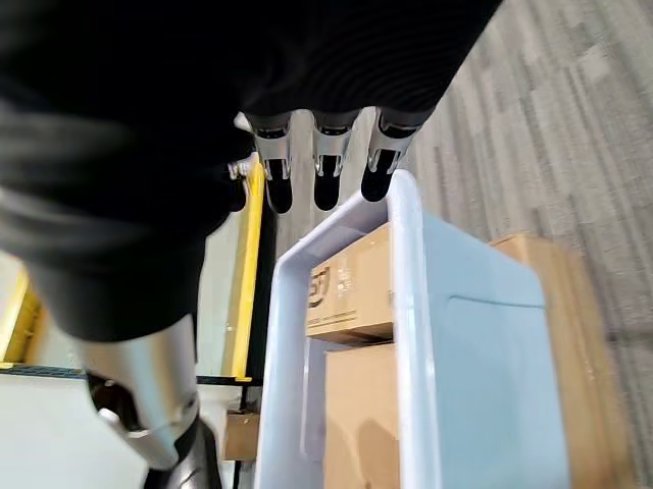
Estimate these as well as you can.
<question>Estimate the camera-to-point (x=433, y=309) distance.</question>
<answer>Depth: 28.3cm.</answer>
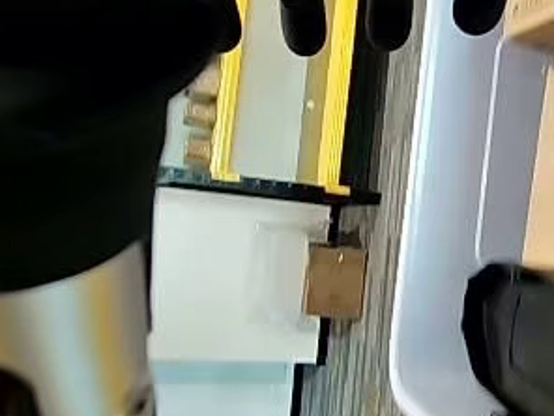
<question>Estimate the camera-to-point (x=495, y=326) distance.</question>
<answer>Depth: 45.6cm.</answer>
